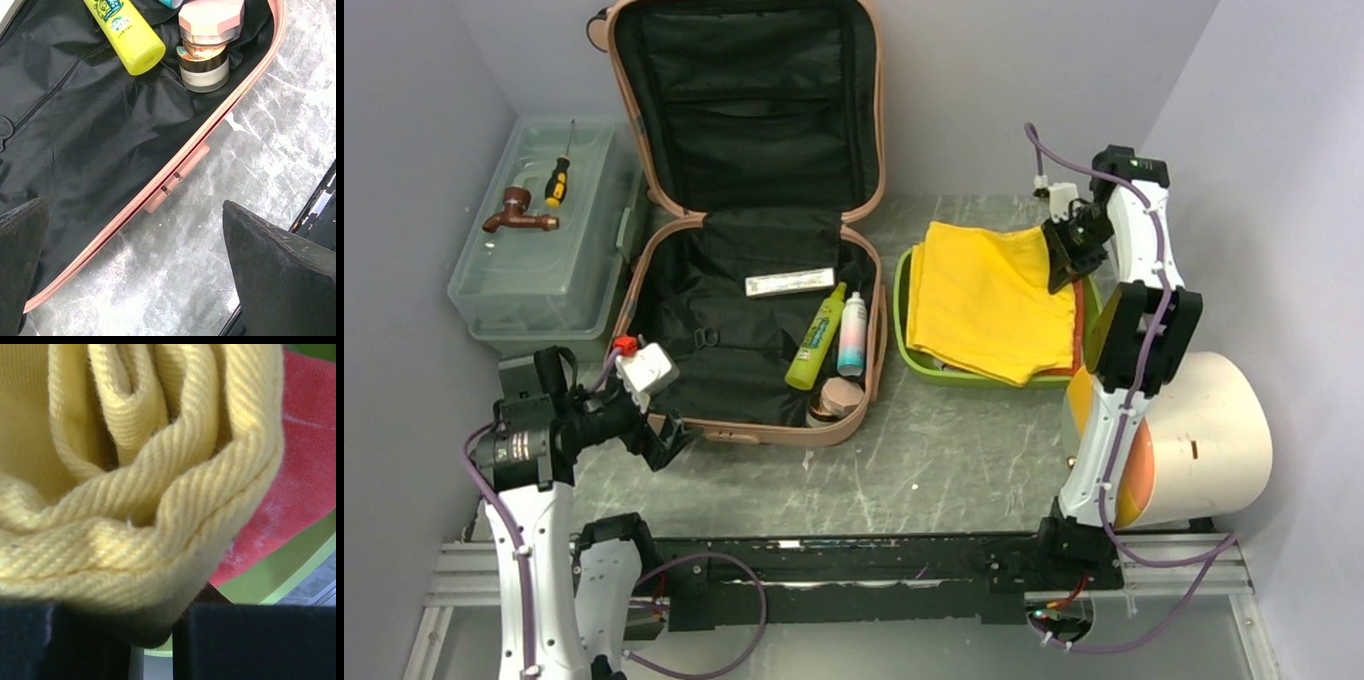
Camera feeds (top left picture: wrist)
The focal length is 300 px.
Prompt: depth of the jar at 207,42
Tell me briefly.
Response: About 31 cm.

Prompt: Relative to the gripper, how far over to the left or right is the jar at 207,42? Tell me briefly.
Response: Best guess: 7 cm right.

